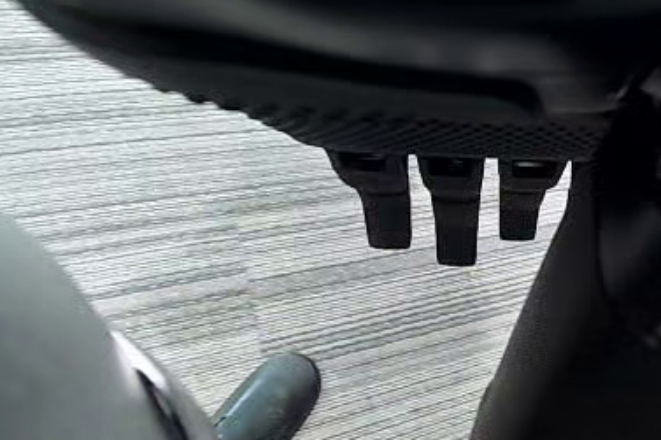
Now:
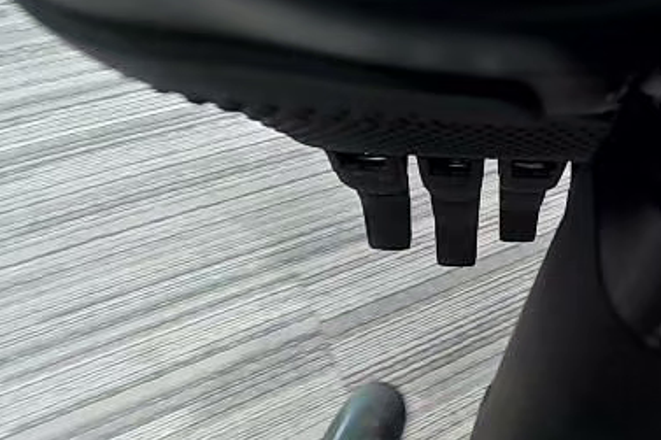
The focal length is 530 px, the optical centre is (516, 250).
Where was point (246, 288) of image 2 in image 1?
[179, 231]
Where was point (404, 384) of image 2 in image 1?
[323, 360]
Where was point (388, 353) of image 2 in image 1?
[314, 325]
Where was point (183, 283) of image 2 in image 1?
[113, 213]
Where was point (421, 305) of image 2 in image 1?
[359, 283]
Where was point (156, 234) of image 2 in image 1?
[97, 157]
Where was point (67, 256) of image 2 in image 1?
out of view
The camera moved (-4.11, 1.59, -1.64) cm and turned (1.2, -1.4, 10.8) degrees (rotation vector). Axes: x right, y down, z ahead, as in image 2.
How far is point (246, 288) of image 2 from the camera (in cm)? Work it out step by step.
In image 1: (179, 231)
Lens distortion: small
Corrected for the turn = (179, 231) rotated by (-1.2, 1.4, -10.8) degrees = (200, 304)
Parallax in x = 200 − 246 = -46 px
Pixels from centre = 200 − 516 = -316 px
Depth = (focal length × move right − pixels from centre × move ahead) / parallax = (530 × (-4.11) − (-316) × (-1.64)) / (-46) = (-2178.3 − 518.24) / (-46) = -2696.54 / (-46) = 58.6 cm
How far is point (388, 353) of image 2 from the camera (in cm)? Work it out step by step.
In image 1: (314, 325)
Lens distortion: small
Corrected for the turn = (314, 325) rotated by (-1.2, 1.4, -10.8) degrees = (346, 371)
Parallax in x = 346 − 388 = -42 px
Pixels from centre = 346 − 516 = -170 px
Depth = (focal length × move right − pixels from centre × move ahead) / parallax = (530 × (-4.11) − (-170) × (-1.64)) / (-42) = (-2178.3 − 278.8) / (-42) = -2457.1 / (-42) = 58.5 cm
